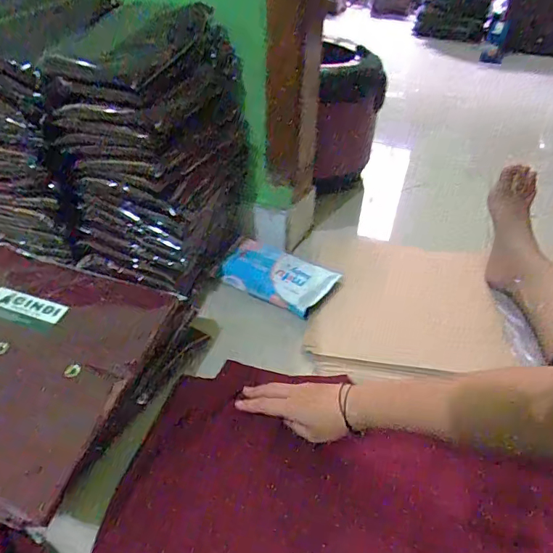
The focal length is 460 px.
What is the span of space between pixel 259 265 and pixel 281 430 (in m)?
0.275

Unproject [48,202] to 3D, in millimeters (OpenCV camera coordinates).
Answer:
(-330, -108, 661)

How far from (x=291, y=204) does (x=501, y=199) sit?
0.326m

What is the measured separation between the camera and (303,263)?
0.705m

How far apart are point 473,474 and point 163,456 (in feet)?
1.083

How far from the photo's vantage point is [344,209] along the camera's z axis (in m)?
0.816

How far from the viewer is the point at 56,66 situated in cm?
54.7

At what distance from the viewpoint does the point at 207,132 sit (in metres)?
0.643

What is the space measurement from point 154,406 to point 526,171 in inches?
24.27

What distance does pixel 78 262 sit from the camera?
69.7 cm

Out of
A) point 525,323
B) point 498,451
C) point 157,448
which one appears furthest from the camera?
point 525,323

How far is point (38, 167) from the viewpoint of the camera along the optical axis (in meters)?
0.642

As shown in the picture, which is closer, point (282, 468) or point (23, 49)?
point (282, 468)

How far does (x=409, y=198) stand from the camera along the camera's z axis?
3.618 ft

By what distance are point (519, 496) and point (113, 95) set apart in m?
0.625

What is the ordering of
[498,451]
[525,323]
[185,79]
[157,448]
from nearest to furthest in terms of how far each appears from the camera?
[498,451], [157,448], [185,79], [525,323]

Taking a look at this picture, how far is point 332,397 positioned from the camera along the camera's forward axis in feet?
1.567

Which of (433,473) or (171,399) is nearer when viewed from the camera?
(433,473)

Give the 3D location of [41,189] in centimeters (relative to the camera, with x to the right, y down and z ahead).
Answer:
(-33.9, -12.6, 65.7)

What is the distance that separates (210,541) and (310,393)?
180 millimetres

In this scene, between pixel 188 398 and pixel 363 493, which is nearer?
pixel 363 493

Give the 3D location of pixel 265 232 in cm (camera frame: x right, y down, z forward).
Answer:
(-2.0, -7.8, 80.8)

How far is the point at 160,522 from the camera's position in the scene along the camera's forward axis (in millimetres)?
466
